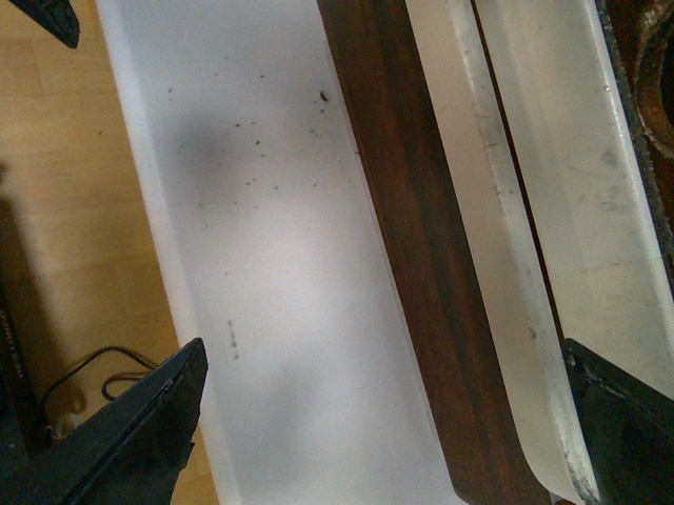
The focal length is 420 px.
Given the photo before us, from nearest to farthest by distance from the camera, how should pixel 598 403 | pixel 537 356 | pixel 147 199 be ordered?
pixel 598 403
pixel 537 356
pixel 147 199

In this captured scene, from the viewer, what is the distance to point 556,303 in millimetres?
110

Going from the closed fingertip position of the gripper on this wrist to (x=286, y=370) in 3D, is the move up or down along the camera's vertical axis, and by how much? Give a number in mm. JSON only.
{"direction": "down", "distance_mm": 40}

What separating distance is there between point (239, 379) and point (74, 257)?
84.7 centimetres

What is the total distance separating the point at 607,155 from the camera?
96mm

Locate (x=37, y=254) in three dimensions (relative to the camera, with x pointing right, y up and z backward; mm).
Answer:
(-634, 8, -877)

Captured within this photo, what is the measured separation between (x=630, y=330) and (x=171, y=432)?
0.108 metres

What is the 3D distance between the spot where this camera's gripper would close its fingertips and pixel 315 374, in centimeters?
14.5

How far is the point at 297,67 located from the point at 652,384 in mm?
238

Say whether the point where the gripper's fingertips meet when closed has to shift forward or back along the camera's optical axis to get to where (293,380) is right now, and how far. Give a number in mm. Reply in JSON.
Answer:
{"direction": "forward", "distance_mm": 132}

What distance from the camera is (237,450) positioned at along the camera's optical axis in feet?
0.716

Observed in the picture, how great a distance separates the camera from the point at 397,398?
0.253 metres

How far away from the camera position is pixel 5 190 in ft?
2.867

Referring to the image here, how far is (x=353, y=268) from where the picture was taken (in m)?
0.253

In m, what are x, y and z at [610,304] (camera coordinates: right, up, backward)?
(0.068, -0.012, -0.103)

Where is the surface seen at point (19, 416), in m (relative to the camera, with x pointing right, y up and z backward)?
(-0.564, -0.281, -0.736)

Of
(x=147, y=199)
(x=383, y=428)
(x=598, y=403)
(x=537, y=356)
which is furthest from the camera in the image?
(x=383, y=428)

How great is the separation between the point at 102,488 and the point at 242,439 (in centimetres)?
16.8

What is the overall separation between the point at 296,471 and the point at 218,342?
83mm

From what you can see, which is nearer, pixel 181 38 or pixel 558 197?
pixel 558 197

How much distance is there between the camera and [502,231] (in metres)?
0.109

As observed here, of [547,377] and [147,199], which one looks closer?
[547,377]

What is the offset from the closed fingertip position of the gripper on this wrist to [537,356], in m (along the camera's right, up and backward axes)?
(0.043, -0.003, -0.005)

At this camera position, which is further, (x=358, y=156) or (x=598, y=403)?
(x=358, y=156)

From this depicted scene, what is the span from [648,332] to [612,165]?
0.041 meters

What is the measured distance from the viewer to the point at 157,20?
0.757 feet

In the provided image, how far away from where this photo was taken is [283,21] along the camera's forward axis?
25.7cm
